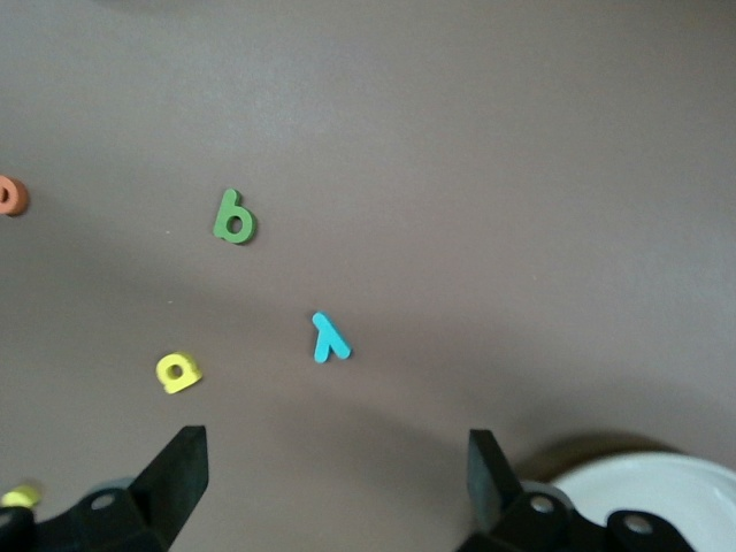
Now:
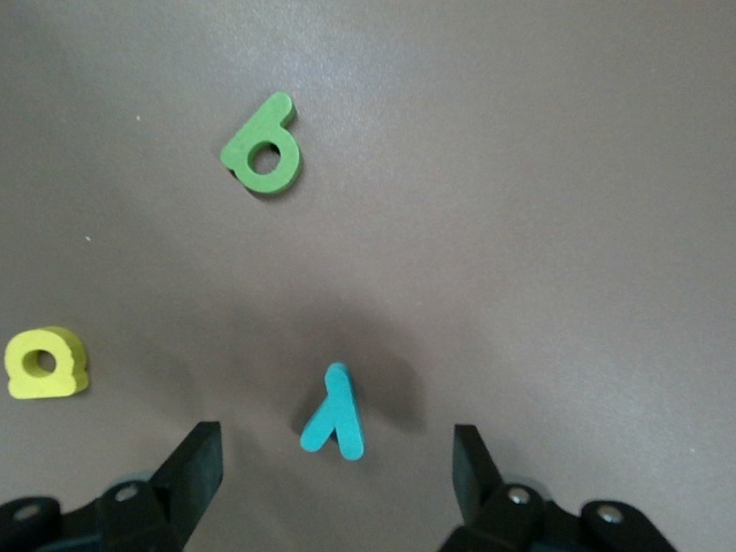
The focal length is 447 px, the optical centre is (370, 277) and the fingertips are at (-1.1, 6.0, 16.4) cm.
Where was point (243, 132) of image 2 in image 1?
[219, 216]
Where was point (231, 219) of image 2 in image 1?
[233, 261]
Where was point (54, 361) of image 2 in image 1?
[181, 368]
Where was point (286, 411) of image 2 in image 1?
[303, 347]
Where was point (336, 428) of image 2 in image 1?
[330, 344]
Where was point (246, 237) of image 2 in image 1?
[244, 267]
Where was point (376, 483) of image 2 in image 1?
[370, 369]
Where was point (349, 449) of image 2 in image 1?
[341, 352]
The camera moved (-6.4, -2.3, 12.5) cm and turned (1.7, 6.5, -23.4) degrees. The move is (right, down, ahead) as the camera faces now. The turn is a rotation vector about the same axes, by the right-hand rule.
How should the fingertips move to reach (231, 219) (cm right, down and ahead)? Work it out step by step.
Match in image 1: (233, 261)
Lens distortion: small
With the camera's turn undone = (233, 261) rotated by (-1.7, -6.5, 23.4) degrees = (193, 208)
Parallax in x = 193 − 231 = -38 px
Pixels from centre = 193 − 370 = -177 px
Depth = (focal length × move right − pixels from centre × move ahead) ÷ parallax = (447 × (-6.4) − (-177) × 12.5) ÷ (-38) = (-2860.8 − (-2212.5)) ÷ (-38) = -648.3 ÷ (-38) = 17.1 cm
Right of the camera = (x − centre x) × depth ÷ focal length = (231 − 370) × 17.1 ÷ 447 = -5.3 cm
Down from the camera = (y − centre y) × depth ÷ focal length = (219 − 277) × 17.1 ÷ 447 = -2.2 cm
Offset = (right, down, depth) − fingertips = (-5.3, -2.2, 17.1) − (-1.1, 6.0, 16.4) = (-4.2, -8.2, 0.7) cm
Between the fingers? no
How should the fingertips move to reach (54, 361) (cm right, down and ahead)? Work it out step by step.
Match in image 1: (181, 368)
Lens distortion: small
With the camera's turn undone = (181, 368) rotated by (-1.7, -6.5, 23.4) degrees = (93, 289)
Parallax in y = 289 − 361 = -72 px
Pixels from centre = 289 − 277 = 12 px
Depth = (focal length × move down − pixels from centre × move ahead) ÷ parallax = (447 × (-2.3) − 12 × 12.5) ÷ (-72) = (-1028.1 − 150) ÷ (-72) = -1178.1 ÷ (-72) = 16.4 cm
Right of the camera ≈ -11.8 cm
Down from the camera ≈ 3.1 cm
Offset = (right, down, depth) − fingertips = (-11.8, 3.1, 16.4) − (-1.1, 6.0, 16.4) = (-10.7, -2.9, 0.0) cm
Between the fingers? no
